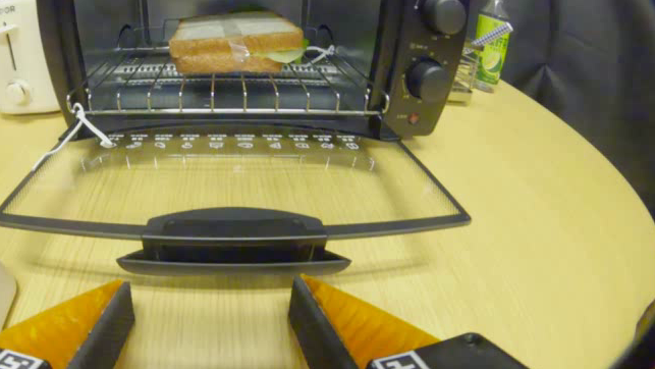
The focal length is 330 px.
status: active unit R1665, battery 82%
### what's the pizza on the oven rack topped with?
It's a sandwich, not a pizza.

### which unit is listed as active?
R1665

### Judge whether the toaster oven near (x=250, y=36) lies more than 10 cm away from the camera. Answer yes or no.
yes

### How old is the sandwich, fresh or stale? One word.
Unknown

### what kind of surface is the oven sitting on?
Light wood-look tabletop

